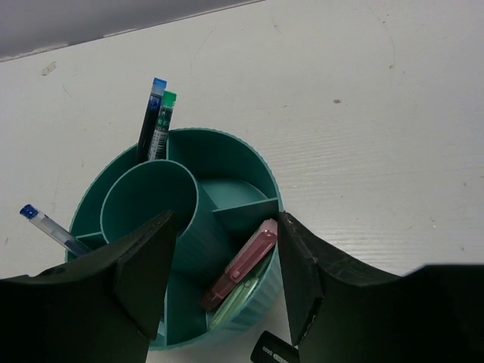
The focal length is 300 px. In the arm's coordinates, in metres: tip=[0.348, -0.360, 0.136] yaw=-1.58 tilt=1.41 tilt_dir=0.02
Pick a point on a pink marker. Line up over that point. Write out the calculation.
Pink marker: pixel (240, 263)
Where the gripper would land: (243, 249)
Error right in the image: about -0.003 m
Error up in the image: about -0.007 m
Image right, in the arm's axes = (cos(yaw), sin(yaw)) = (cos(-1.58), sin(-1.58)) = (-0.009, -1.000)
Image up, in the arm's axes = (-sin(yaw), cos(yaw)) = (1.000, -0.009)
Move = error right * image right + error up * image up = -0.003 * (-0.009, -1.000) + (-0.007) * (1.000, -0.009) = (-0.007, 0.003) m
New position = tip + move = (0.348, -0.360) + (-0.007, 0.003) = (0.341, -0.357) m
Distance to move = sqrt((-0.007)^2 + 0.003^2) = 0.008 m
Lined up before moving (within 0.02 m)? 0.008 < 0.02, so yes
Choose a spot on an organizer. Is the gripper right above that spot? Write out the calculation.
Organizer: pixel (228, 154)
Where the gripper would land: (243, 249)
Error right in the image: about -0.012 m
Error up in the image: about 0.080 m
Image right, in the arm's axes = (cos(yaw), sin(yaw)) = (cos(-1.58), sin(-1.58)) = (-0.009, -1.000)
Image up, in the arm's axes = (-sin(yaw), cos(yaw)) = (1.000, -0.009)
Move = error right * image right + error up * image up = -0.012 * (-0.009, -1.000) + 0.080 * (1.000, -0.009) = (0.080, 0.011) m
New position = tip + move = (0.348, -0.360) + (0.080, 0.011) = (0.428, -0.349) m
Distance to move = sqrt(0.080^2 + 0.011^2) = 0.081 m
Lined up (within 0.02 m)? 0.081 >= 0.02, so no
